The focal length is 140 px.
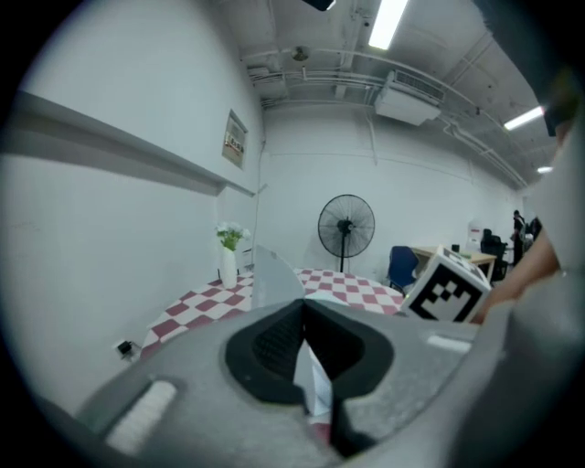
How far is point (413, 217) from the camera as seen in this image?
178.9cm

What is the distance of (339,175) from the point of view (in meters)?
1.849

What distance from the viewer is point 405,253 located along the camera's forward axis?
1492 mm

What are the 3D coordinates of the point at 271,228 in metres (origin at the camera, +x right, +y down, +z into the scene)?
(-0.384, -0.041, 1.949)

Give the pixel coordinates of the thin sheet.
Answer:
(309, 371)

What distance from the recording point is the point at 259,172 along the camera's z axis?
6.272 ft

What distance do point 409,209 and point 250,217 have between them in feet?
7.706

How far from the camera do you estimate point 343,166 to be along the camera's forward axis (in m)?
1.837

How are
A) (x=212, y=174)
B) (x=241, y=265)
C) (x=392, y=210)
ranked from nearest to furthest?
(x=212, y=174), (x=241, y=265), (x=392, y=210)

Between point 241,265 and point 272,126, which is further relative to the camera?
point 272,126

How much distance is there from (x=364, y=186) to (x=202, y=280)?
2253 mm

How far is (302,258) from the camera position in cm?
194.3

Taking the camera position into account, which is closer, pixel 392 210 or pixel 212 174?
pixel 212 174

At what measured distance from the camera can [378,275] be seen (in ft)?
6.192

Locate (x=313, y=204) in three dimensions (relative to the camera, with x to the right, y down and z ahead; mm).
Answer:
(211, -384, 1895)

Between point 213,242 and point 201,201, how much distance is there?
0.417 m

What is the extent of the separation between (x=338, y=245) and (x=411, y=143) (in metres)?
2.200

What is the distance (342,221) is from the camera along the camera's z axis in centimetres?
159.7
